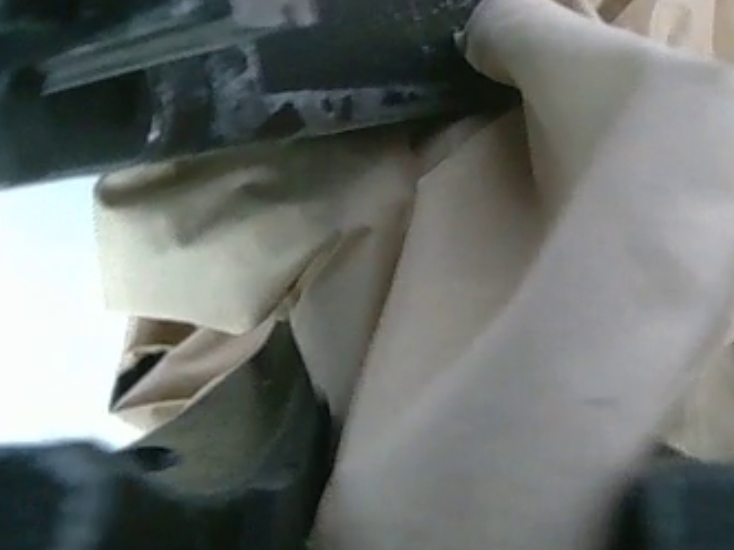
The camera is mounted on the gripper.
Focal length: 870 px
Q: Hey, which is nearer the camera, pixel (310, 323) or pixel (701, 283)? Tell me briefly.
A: Going with pixel (701, 283).
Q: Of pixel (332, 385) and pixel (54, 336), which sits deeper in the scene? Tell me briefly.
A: Probably pixel (54, 336).
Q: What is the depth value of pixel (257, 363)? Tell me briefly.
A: Looks like 10.8 centimetres.
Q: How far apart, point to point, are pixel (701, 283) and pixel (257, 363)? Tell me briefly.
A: About 5.7 centimetres, straight-line.
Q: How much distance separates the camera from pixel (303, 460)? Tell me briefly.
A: 7.7 centimetres, roughly.
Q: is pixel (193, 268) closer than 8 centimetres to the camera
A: No.
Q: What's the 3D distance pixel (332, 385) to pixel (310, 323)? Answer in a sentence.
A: That's roughly 0.8 centimetres.
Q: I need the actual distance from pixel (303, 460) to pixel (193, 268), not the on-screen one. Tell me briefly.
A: Roughly 3.6 centimetres.
